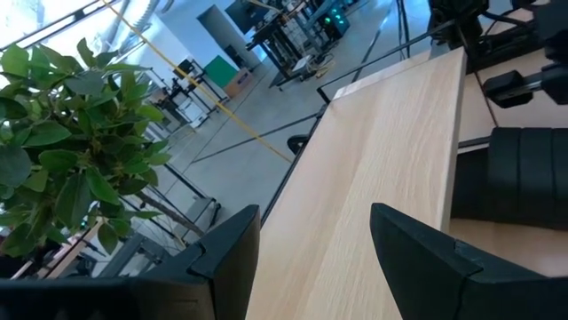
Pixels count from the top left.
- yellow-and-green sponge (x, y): Not found
- distance camera to the plank @ (x=382, y=160): 0.281 m
- direct distance the spot at pixel (x=309, y=156)–the spot at pixel (x=524, y=226): 0.245 m
